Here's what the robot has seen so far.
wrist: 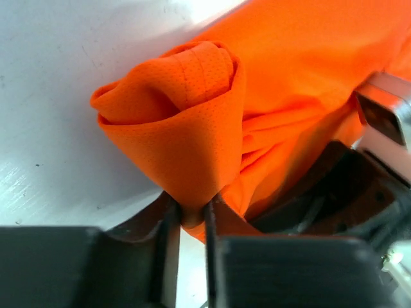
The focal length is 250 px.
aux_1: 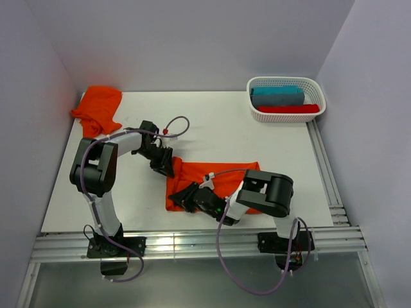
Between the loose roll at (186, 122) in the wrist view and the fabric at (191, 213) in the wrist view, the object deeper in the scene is the fabric.
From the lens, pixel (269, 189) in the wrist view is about 20 cm away.
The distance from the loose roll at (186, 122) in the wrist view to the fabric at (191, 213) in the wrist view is 5 cm.
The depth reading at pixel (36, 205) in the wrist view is 11 cm.
